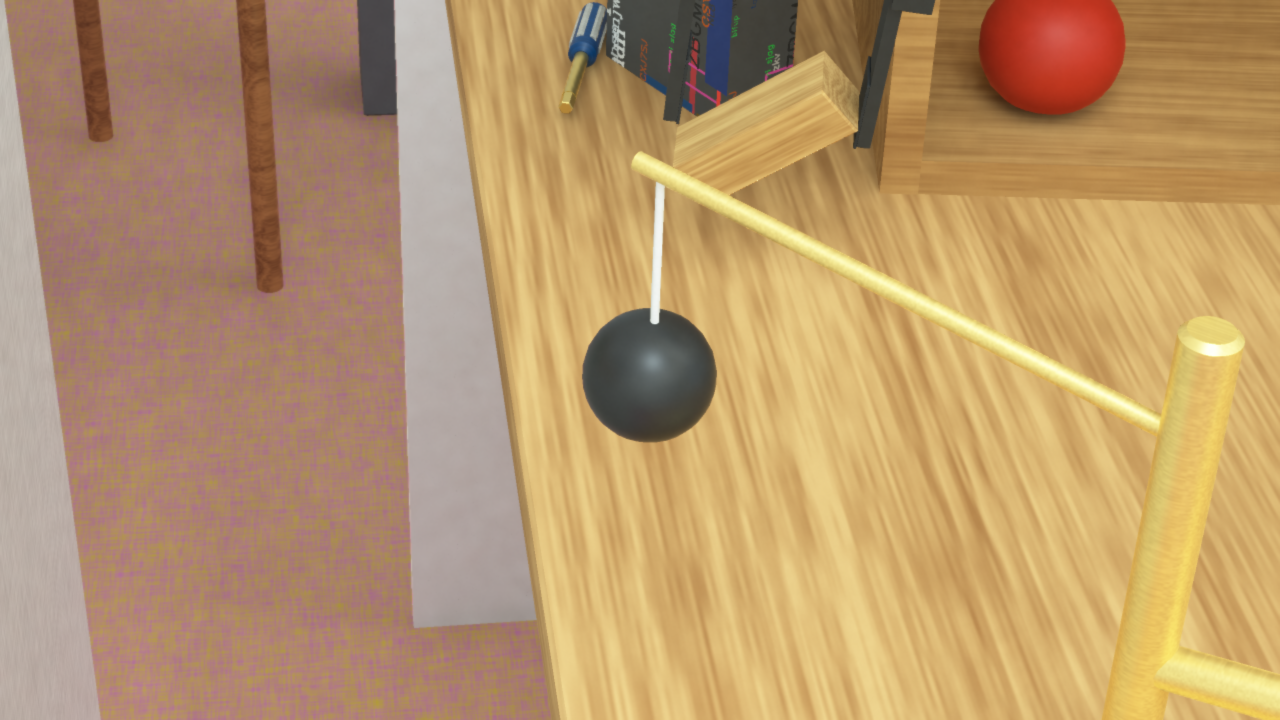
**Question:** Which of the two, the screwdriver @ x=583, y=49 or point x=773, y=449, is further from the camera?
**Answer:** Farther: the screwdriver @ x=583, y=49

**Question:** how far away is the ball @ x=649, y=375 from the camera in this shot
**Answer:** 69.3 centimetres.

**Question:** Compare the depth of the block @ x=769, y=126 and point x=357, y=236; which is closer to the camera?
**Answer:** It's the block @ x=769, y=126.

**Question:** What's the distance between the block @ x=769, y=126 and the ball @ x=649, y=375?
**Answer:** My estimate is 28.0 centimetres.

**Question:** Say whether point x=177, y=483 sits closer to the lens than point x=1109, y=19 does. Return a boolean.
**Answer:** False

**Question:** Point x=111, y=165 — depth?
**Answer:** Roughly 274.3 centimetres from the viewpoint.

